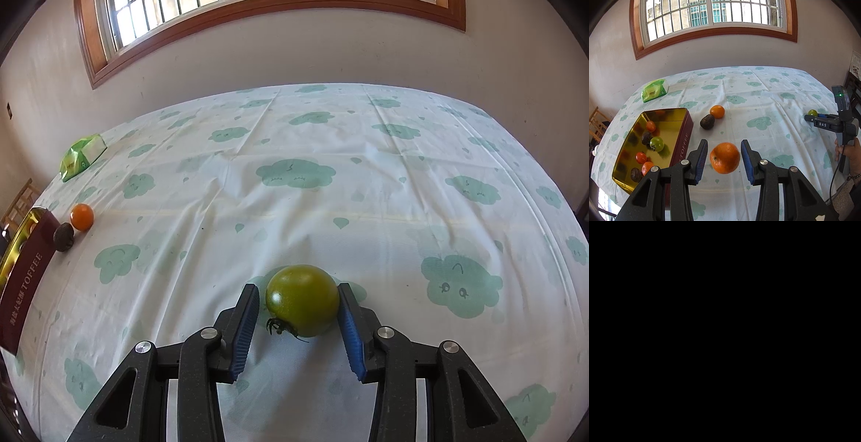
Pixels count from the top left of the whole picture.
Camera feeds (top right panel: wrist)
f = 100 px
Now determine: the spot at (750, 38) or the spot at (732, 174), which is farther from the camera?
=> spot at (750, 38)
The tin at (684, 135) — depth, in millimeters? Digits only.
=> 210
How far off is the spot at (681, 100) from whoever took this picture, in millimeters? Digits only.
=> 367
